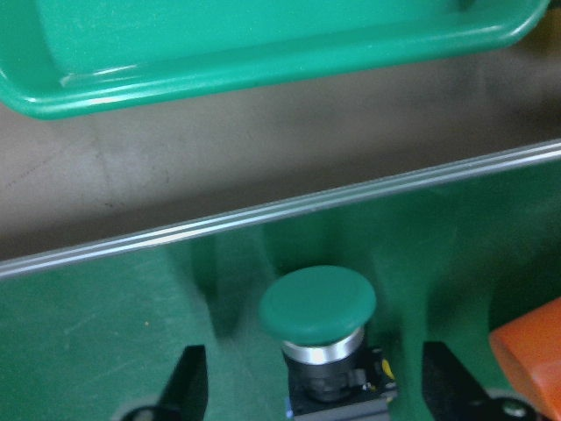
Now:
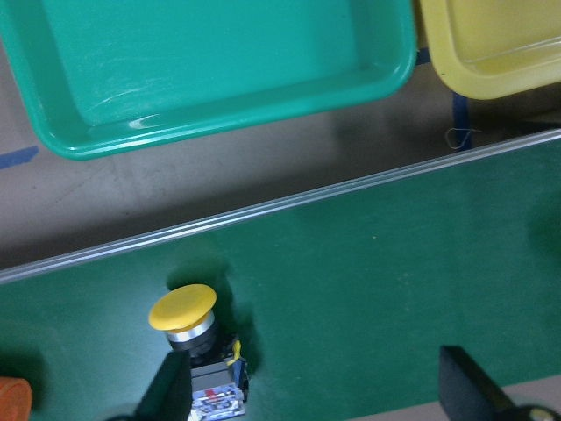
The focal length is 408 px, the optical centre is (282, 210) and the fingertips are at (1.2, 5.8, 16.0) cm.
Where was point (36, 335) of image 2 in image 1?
out of view
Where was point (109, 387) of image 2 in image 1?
out of view
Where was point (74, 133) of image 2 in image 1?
[39, 79]
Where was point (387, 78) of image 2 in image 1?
[509, 18]
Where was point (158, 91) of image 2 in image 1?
[169, 27]
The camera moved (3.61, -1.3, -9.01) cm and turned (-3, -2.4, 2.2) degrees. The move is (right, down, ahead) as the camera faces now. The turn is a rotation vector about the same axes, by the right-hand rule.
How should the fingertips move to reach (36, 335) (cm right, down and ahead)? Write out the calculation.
Match in image 1: out of view, so can't triangulate
Depth ≈ 25.1 cm
Right of the camera = (x − centre x) × depth / focal length = (36 − 282) × 25.1 / 408 = -15.1 cm
Down from the camera = (y − centre y) × depth / focal length = (335 − 210) × 25.1 / 408 = 7.7 cm
Offset = (right, down, depth) − fingertips = (-15.1, 7.7, 25.1) − (1.2, 5.8, 16.0) = (-16.3, 1.9, 9.1) cm
Between the fingers? no
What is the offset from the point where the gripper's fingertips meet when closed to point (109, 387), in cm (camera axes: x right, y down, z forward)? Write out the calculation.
Match in image 1: out of view, so can't triangulate
Depth ≈ 26.2 cm
Right of the camera = (x − centre x) × depth / focal length = (109 − 282) × 26.2 / 408 = -11.1 cm
Down from the camera = (y − centre y) × depth / focal length = (387 − 210) × 26.2 / 408 = 11.4 cm
Offset = (right, down, depth) − fingertips = (-11.1, 11.4, 26.2) − (1.2, 5.8, 16.0) = (-12.3, 5.6, 10.2) cm
Between the fingers? no
